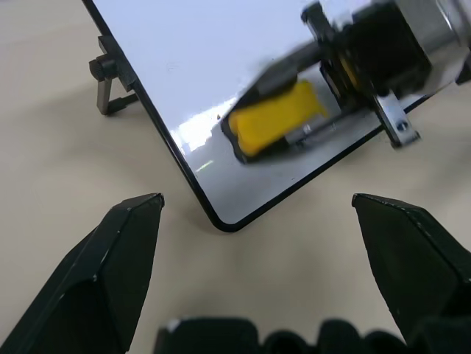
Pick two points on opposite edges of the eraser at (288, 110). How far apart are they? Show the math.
True size: about 5.4 cm
Endpoints: (237, 137), (316, 96)
Apparent size = sqrt((316 - 237)^2 + (137 - 96)^2) = 89 px
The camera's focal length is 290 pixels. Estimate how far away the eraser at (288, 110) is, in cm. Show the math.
Depth = focal length * true size / apparent size = 290 * 5.4 / 89 = 17.6 cm
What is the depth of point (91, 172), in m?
0.20
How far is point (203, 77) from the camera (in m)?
0.18
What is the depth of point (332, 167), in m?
0.21
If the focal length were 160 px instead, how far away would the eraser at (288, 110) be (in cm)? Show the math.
Depth = focal length * true size / apparent size = 160 * 5.4 / 89 = 9.7 cm
